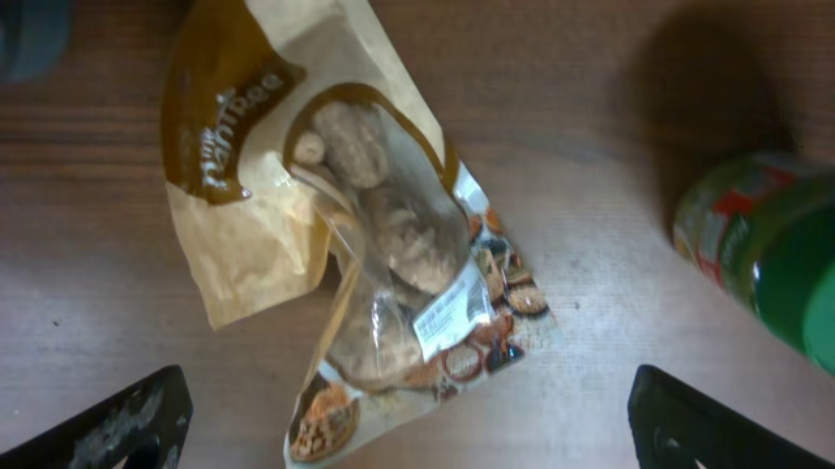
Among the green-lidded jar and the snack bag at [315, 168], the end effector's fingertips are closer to the snack bag.
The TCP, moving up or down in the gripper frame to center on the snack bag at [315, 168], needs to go 0.027 m up.
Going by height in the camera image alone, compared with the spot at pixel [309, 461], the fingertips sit higher.
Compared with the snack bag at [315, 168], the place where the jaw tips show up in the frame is lower.
